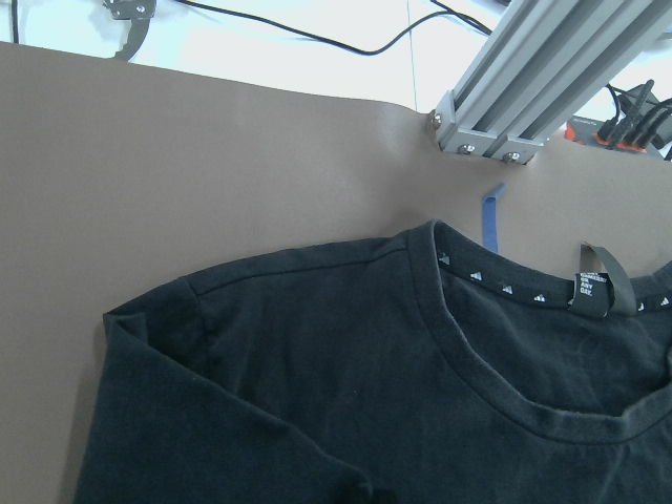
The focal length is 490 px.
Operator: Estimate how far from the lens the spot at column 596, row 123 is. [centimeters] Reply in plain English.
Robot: I'd estimate 49.3 cm.
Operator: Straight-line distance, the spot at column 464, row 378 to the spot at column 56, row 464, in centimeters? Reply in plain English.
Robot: Looks like 19.3 cm.
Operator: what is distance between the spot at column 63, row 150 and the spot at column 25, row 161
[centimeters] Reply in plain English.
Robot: Somewhere around 1.8 cm.
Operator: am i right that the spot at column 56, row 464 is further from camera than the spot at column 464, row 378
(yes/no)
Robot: No.
